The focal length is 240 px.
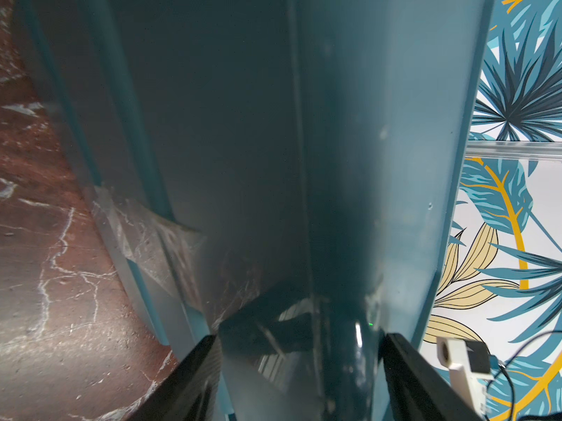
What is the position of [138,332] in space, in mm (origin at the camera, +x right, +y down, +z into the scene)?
(-139, 112, 245)

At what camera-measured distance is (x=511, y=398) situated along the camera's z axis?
0.482 m

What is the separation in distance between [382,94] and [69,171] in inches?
8.86

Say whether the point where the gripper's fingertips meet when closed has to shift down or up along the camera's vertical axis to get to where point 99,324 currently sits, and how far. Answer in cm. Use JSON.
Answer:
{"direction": "down", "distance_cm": 4.4}

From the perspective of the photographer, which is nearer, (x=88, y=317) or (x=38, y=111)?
(x=38, y=111)

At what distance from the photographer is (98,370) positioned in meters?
0.226

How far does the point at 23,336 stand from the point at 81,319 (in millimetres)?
31

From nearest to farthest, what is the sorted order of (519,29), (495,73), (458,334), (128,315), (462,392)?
(128,315), (462,392), (519,29), (495,73), (458,334)

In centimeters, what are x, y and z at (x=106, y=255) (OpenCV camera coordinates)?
(-14.7, 3.6, 21.4)

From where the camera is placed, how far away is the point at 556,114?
1.511 ft

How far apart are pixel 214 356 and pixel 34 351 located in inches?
7.66

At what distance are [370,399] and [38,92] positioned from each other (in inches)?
9.71

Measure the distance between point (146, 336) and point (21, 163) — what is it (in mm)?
173

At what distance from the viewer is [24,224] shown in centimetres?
17.6

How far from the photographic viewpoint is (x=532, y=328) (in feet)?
1.605

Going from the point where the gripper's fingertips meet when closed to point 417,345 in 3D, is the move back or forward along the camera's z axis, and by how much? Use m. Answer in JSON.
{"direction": "forward", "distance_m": 0.075}

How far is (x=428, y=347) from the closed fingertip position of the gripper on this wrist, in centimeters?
69.7

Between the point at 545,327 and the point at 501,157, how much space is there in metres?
0.405

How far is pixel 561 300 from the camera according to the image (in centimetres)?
47.3

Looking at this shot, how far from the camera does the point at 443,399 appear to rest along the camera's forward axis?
0.189ft

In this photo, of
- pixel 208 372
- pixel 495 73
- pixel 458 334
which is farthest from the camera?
pixel 458 334

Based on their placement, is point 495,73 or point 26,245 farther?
point 495,73

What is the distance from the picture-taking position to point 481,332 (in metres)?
0.539

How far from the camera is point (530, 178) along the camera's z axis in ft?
1.831

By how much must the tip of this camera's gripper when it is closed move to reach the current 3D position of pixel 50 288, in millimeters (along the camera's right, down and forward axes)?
(-181, 5, 97)

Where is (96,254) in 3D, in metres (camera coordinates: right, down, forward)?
(-0.151, 0.034, 0.209)

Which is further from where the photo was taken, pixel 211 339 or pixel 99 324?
pixel 99 324
